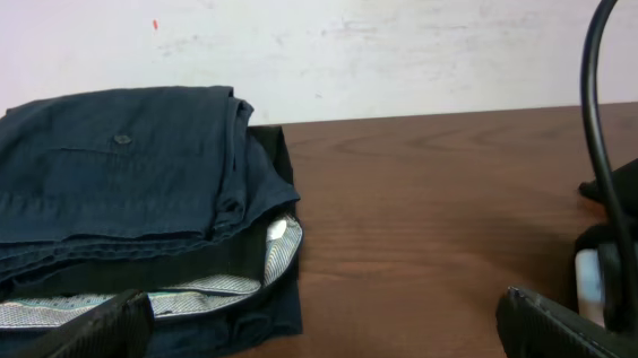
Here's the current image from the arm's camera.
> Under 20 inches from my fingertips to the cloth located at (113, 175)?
yes
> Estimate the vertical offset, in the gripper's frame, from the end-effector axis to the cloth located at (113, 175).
2.2 inches down
